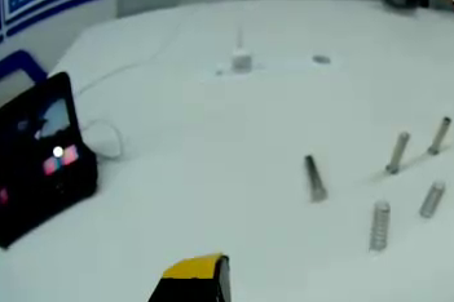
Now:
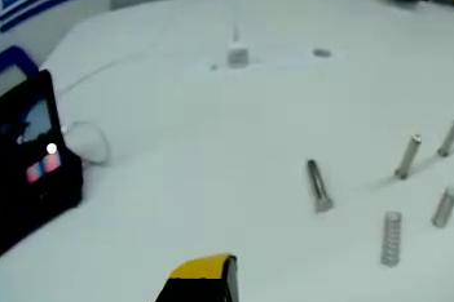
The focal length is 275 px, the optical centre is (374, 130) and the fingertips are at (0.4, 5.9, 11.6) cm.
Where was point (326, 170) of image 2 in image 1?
[323, 165]
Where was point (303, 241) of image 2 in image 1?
[297, 229]
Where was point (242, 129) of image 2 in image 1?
[245, 129]
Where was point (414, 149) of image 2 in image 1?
[403, 145]
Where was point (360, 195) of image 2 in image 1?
[352, 188]
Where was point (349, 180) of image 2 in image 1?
[344, 174]
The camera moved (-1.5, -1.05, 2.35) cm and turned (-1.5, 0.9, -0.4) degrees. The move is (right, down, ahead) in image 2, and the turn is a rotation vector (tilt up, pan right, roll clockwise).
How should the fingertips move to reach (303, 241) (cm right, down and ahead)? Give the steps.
Match in image 1: (297, 229)
Lens distortion: too large to triangulate
Depth ≈ 21.9 cm
Right of the camera ≈ -6.2 cm
Down from the camera ≈ 9.7 cm
Offset = (right, down, depth) - fingertips = (-6.2, 9.7, 21.9) - (0.4, 5.9, 11.6) = (-6.6, 3.8, 10.3) cm
If I closed now, would that point be between the fingertips? no
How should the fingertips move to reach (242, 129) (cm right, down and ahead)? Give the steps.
Match in image 1: (245, 129)
Lens distortion: too large to triangulate
Depth ≈ 30.4 cm
Right of the camera ≈ -15.9 cm
Down from the camera ≈ -0.1 cm
Offset = (right, down, depth) - fingertips = (-15.9, -0.1, 30.4) - (0.4, 5.9, 11.6) = (-16.3, -6.0, 18.8) cm
If I closed now, would that point be between the fingertips? no
